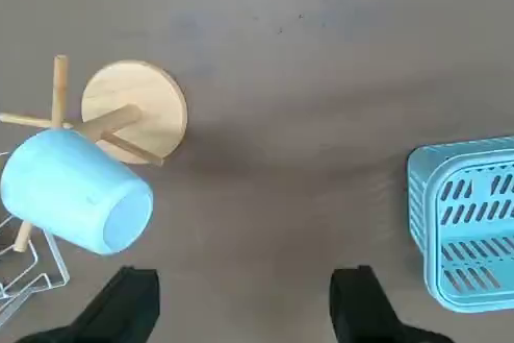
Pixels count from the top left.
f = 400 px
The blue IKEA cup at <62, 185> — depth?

26.7 centimeters.

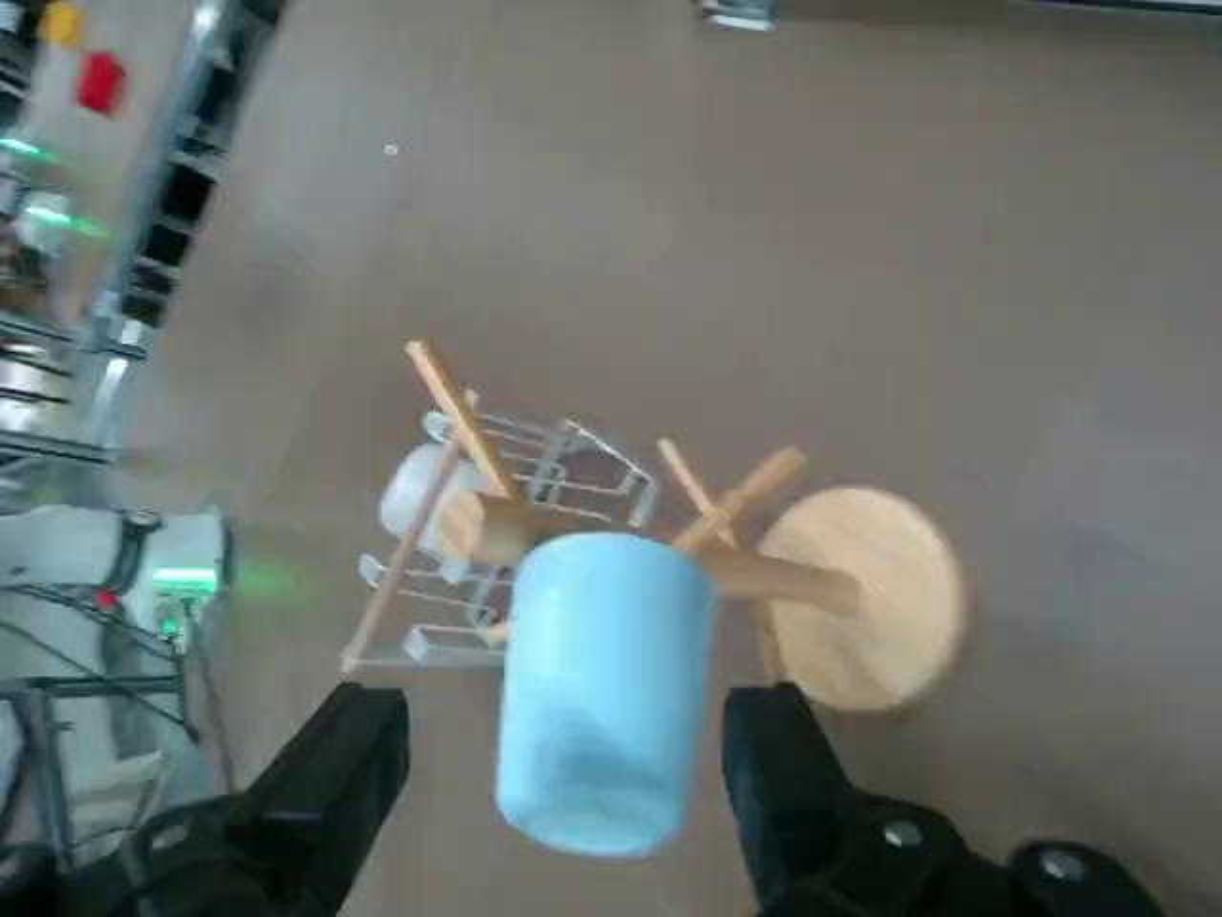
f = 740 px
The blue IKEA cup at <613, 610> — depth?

23.8 centimeters.

